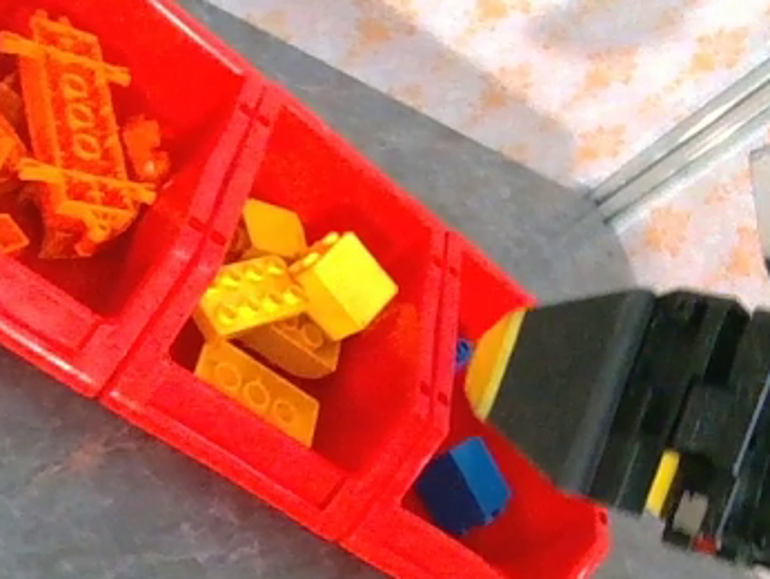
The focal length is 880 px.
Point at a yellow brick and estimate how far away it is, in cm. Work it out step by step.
Pixel: (225, 366)
Opposite edges: (203, 352), (315, 425)
Size in pixels = √((315 - 203)² + (425 - 352)²) = 134 px
Actual size ≈ 6.2 cm
Distance = focal length × actual size / size in pixels = 880 × 6.2 / 134 = 40.7 cm
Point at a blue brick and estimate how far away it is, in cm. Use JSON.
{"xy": [464, 488], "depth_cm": 45.0}
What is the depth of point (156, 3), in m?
0.394
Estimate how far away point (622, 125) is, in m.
0.813
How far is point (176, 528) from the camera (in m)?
0.364
